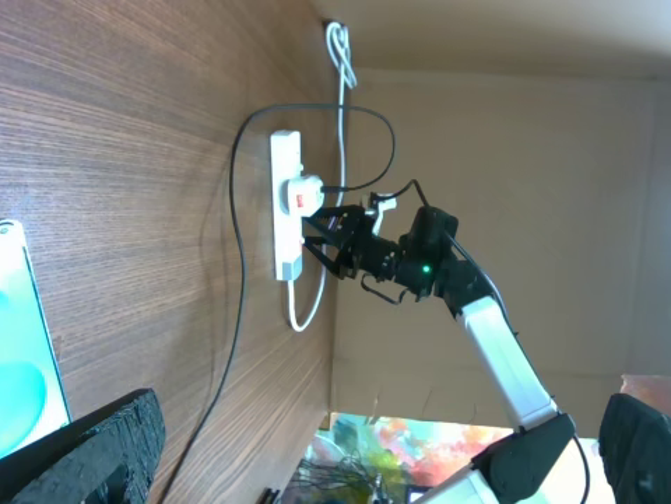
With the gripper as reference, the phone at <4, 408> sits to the left.
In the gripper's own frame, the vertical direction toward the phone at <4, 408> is down.
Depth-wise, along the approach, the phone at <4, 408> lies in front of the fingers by 0.10 metres.
